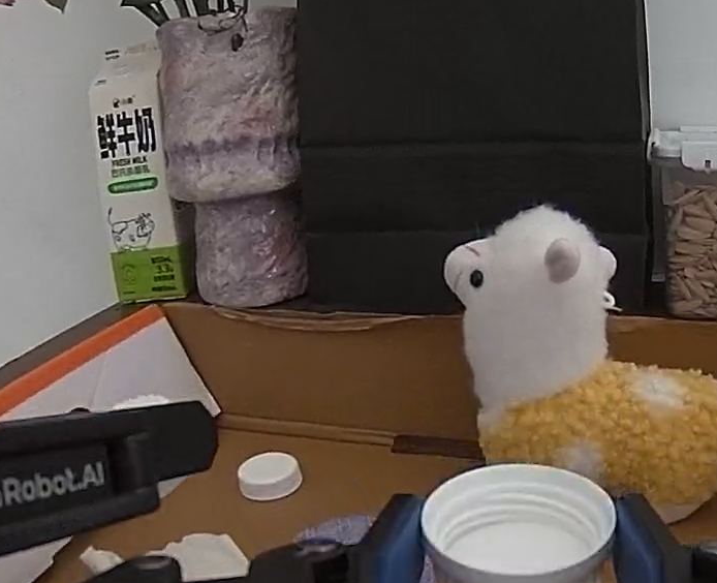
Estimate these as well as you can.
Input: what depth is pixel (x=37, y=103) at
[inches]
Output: 32.5 inches
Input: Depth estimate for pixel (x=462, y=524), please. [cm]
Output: 12.7 centimeters
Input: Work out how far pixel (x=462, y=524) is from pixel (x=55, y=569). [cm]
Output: 24.6 centimeters
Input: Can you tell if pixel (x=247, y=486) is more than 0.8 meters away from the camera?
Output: no
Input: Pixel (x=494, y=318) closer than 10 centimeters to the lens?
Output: no
